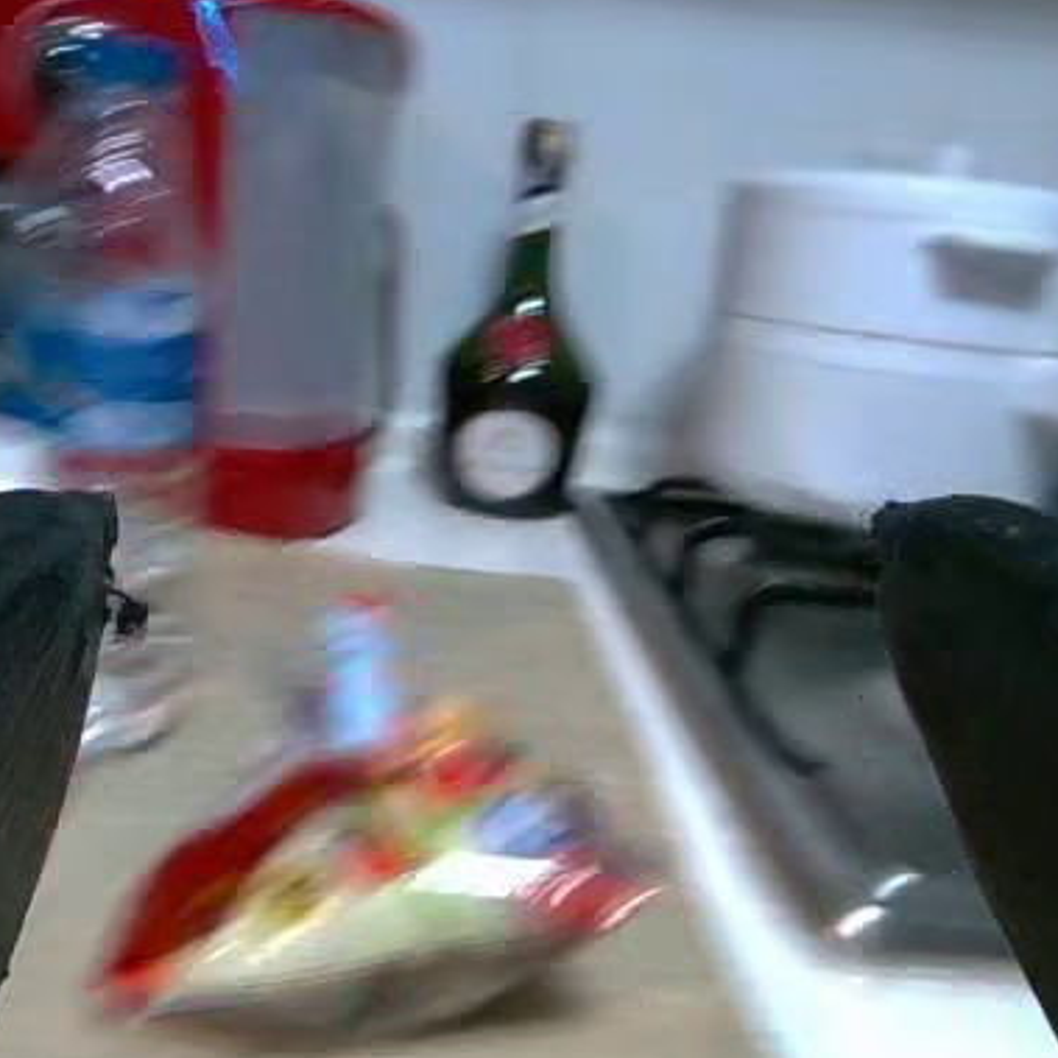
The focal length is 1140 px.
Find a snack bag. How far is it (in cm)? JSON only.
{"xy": [372, 877], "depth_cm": 20.4}
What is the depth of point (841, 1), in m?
0.792
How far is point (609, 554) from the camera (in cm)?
57.9
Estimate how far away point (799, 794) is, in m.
0.332
